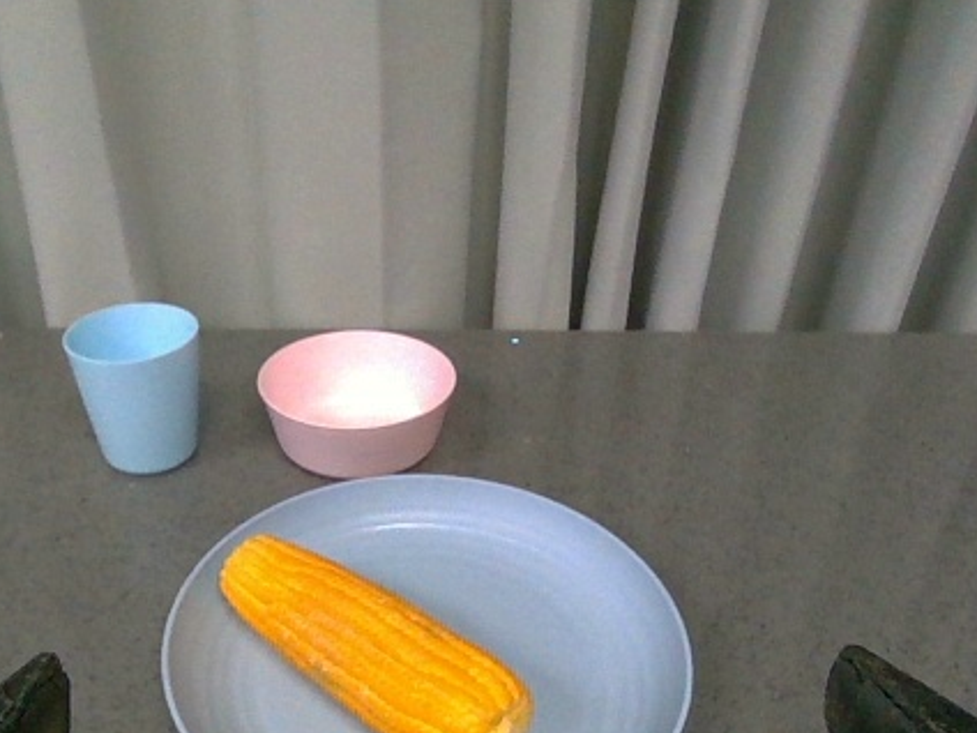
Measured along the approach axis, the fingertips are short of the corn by 200 millimeters.
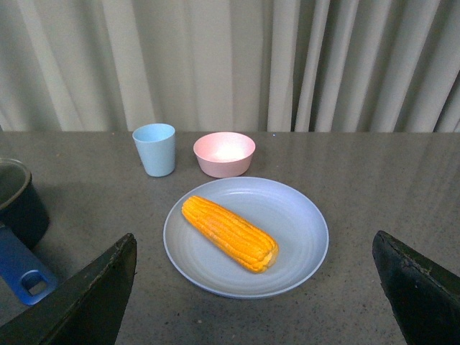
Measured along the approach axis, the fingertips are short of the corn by 184 millimeters.
